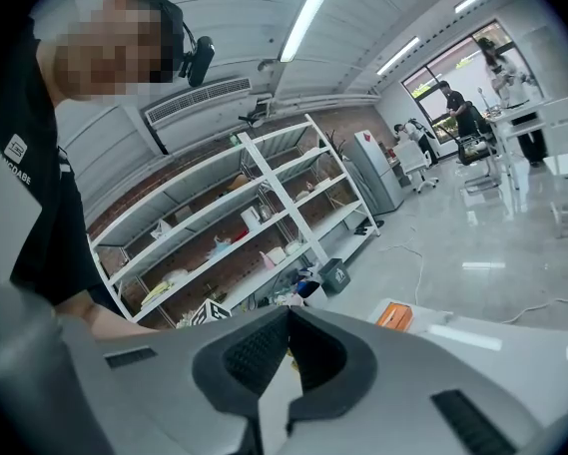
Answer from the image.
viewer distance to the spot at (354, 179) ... 2.158 metres
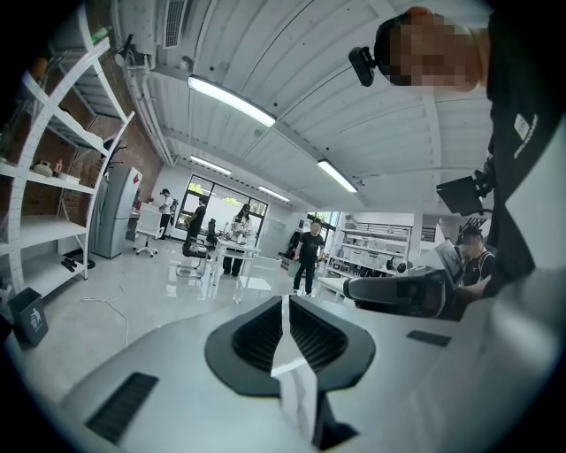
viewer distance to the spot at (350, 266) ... 3.453 metres
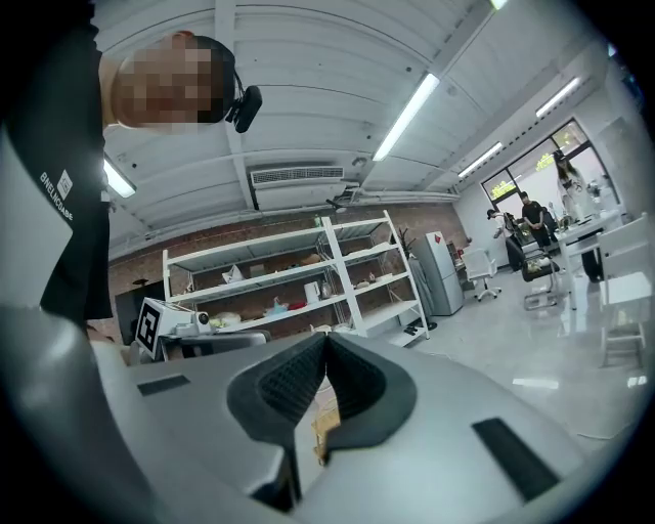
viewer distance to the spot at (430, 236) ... 2.407 metres
